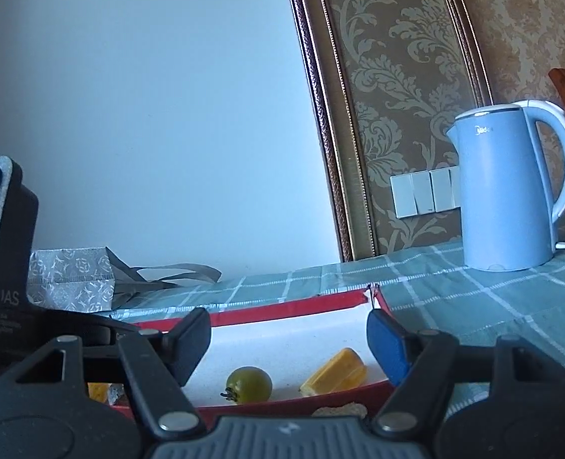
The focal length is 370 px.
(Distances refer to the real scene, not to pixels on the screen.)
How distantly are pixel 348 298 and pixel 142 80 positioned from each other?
776 millimetres

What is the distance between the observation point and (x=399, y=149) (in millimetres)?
754

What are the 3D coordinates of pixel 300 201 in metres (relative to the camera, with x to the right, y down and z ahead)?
(0.040, -0.063, 0.835)

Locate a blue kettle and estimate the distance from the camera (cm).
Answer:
(508, 185), 44.7 cm

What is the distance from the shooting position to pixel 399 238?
773 millimetres

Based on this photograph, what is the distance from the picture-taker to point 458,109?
2.407ft

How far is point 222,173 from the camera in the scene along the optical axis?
858 mm

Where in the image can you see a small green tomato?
(248, 385)

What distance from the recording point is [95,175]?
90.2 cm

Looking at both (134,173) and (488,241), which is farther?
(134,173)

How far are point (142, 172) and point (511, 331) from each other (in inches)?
33.60

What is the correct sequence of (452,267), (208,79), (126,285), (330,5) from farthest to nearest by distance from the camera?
(208,79)
(330,5)
(126,285)
(452,267)

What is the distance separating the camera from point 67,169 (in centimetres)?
90.8

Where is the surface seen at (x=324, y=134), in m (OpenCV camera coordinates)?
(0.085, -0.196, 0.752)

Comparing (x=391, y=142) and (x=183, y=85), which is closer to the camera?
(x=391, y=142)

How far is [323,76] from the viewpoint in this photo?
0.743 m

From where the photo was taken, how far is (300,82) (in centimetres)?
80.4

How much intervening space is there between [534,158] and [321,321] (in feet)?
1.218

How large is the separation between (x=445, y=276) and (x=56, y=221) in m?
0.981
